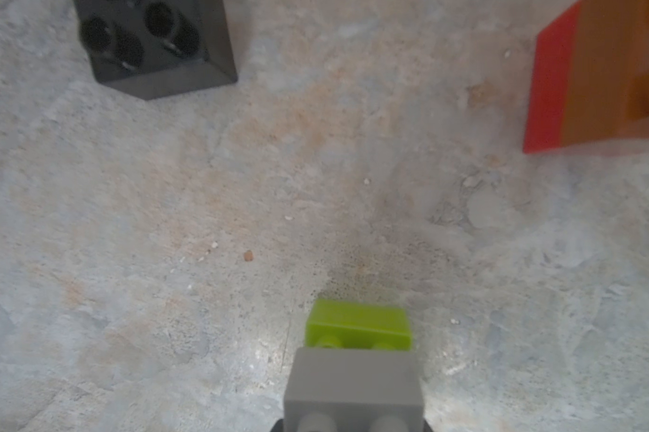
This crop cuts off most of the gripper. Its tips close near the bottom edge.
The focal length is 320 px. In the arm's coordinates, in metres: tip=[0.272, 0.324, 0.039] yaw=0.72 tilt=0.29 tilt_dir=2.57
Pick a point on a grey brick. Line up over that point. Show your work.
Grey brick: at (353, 392)
Where the gripper would land: (351, 430)
Gap right in the image ≈ 0.001 m
Gap up in the image ≈ 0.021 m
Image right, in the arm's axes = (cos(yaw), sin(yaw)) = (cos(0.72), sin(0.72)) = (0.752, 0.659)
Image up, in the arm's axes = (-sin(yaw), cos(yaw)) = (-0.659, 0.752)
Move = gap right × image right + gap up × image up = 0.001 × (0.752, 0.659) + 0.021 × (-0.659, 0.752) = (-0.013, 0.016) m
New position = tip + move = (0.272, 0.324) + (-0.013, 0.016) = (0.259, 0.340) m
Length of the move = √((-0.013)² + 0.016²) = 0.021 m
Lined up to begin with (within 0.02 m)? 0.021 ≥ 0.02, so no
